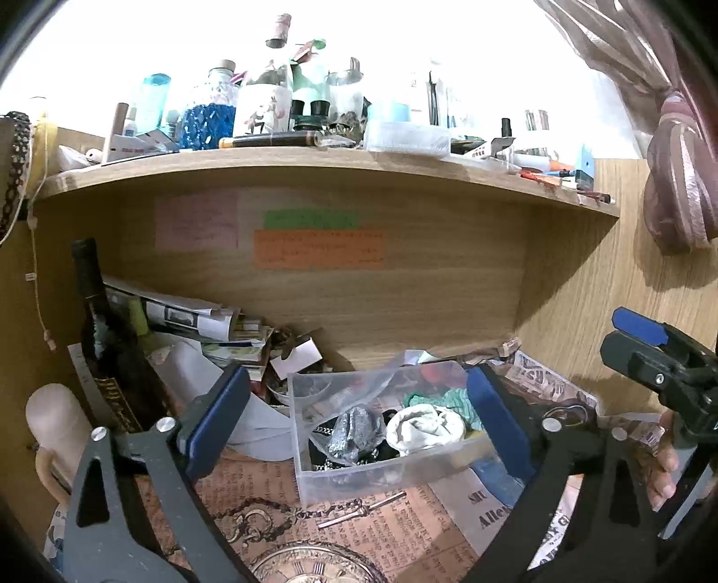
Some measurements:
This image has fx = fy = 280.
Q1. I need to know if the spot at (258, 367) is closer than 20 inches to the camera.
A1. yes

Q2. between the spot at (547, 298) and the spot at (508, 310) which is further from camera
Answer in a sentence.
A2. The farther one is the spot at (508, 310).

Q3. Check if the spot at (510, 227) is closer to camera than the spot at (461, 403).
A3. no

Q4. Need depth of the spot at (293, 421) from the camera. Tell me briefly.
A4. Close to 10.2 inches.

